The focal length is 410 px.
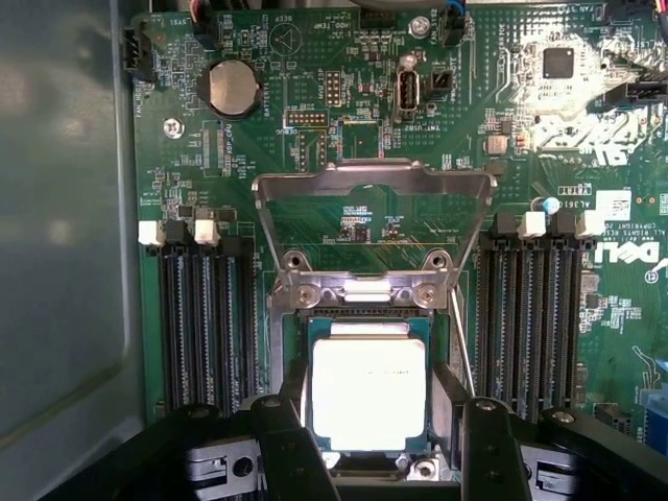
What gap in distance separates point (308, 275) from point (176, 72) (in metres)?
0.09

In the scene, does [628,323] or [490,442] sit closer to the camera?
[490,442]

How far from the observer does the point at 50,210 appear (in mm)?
119

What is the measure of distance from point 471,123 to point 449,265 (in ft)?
0.18

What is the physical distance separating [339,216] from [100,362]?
0.10 metres

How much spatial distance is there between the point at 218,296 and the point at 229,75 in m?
0.08

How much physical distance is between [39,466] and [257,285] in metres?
0.09

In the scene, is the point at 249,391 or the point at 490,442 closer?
the point at 490,442

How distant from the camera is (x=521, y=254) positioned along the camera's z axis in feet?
0.50

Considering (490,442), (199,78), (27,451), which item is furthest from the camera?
(199,78)

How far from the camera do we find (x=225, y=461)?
96 millimetres

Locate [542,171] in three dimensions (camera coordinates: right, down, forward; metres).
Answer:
(0.079, -0.032, 0.154)

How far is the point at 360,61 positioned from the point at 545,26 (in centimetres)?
6.9

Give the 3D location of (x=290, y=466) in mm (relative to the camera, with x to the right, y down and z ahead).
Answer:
(-8, 40, 78)

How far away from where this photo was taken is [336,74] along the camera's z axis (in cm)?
15.4

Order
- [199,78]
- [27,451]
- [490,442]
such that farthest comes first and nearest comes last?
[199,78], [27,451], [490,442]

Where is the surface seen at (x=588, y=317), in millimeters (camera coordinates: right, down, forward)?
(99, 24, 158)

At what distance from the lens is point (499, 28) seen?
0.15 metres

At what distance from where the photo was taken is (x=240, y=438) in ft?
0.32

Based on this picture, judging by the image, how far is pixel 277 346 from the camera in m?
0.16

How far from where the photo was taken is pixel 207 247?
0.15 meters

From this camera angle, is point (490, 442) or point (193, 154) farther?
point (193, 154)

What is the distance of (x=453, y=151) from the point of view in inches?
6.10
